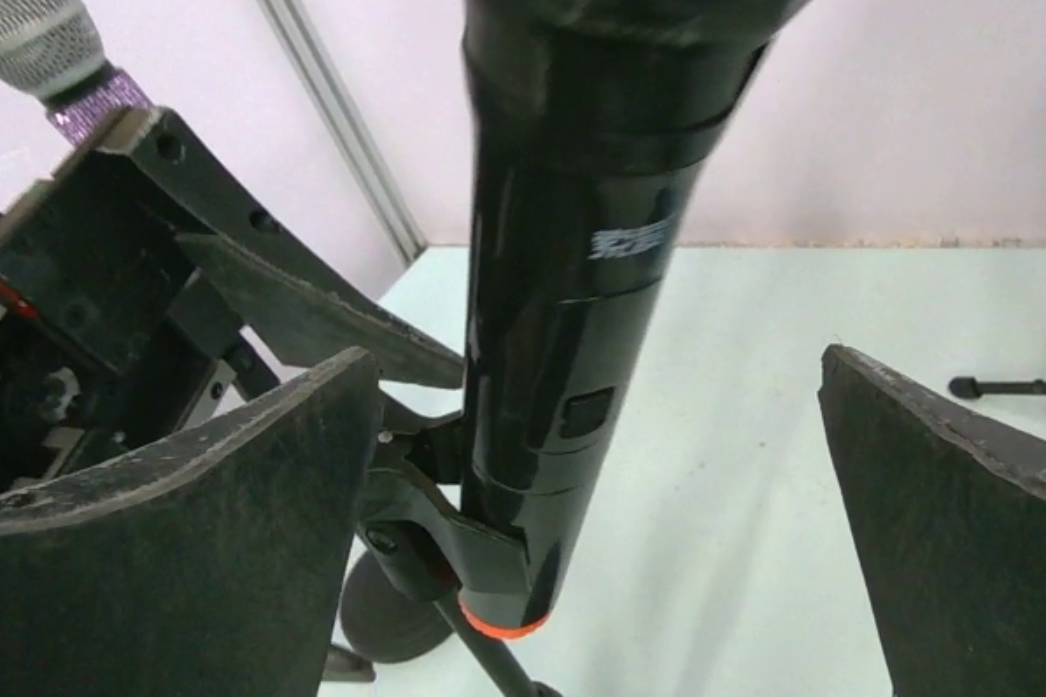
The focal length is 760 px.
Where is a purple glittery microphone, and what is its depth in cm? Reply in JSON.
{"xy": [25, 27], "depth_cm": 31.9}
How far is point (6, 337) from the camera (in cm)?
18.3
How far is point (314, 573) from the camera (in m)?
0.115
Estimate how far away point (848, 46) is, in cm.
62.9
